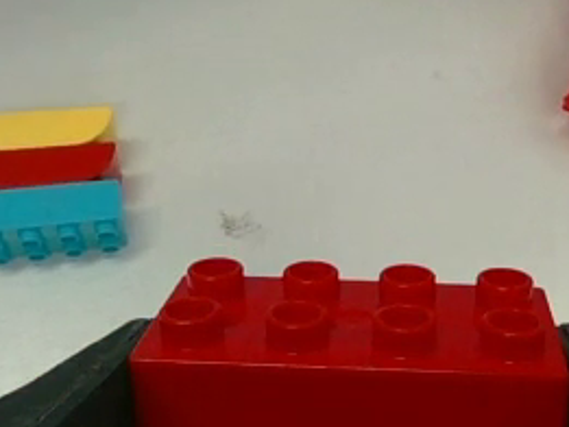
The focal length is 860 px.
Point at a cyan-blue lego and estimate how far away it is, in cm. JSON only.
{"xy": [31, 223], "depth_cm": 36.3}
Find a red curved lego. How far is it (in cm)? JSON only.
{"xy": [3, 168], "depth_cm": 36.9}
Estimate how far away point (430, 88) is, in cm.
46.1
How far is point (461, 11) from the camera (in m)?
0.48
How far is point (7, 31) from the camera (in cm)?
43.1
